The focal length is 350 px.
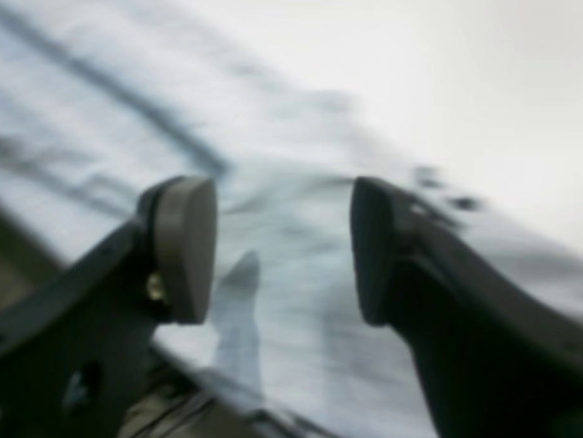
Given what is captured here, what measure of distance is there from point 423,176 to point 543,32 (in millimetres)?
109

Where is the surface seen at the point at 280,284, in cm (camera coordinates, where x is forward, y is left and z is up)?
(19.0, 0.6, -3.6)

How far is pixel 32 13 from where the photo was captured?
24.9 cm

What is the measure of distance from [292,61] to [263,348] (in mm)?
170

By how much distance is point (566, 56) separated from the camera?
0.628 feet

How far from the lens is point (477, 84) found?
0.645ft

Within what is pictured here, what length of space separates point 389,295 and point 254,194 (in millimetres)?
125

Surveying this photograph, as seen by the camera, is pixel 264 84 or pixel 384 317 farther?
pixel 264 84

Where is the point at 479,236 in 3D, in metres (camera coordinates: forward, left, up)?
(0.168, -0.089, -0.008)

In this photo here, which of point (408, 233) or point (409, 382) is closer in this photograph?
point (408, 233)

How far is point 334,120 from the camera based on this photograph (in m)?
0.205

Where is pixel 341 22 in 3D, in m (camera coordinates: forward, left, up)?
(0.214, -0.030, 0.119)

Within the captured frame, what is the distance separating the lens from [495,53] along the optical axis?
0.647 feet

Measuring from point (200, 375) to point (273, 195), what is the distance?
0.108 metres

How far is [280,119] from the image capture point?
210 mm

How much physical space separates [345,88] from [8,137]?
0.233 meters

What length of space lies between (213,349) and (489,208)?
160 mm

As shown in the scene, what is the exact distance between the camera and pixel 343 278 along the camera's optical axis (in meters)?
0.185

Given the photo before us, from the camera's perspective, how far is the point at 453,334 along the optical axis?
0.068 metres

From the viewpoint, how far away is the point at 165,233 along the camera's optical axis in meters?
0.080

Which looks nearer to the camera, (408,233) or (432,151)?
(408,233)
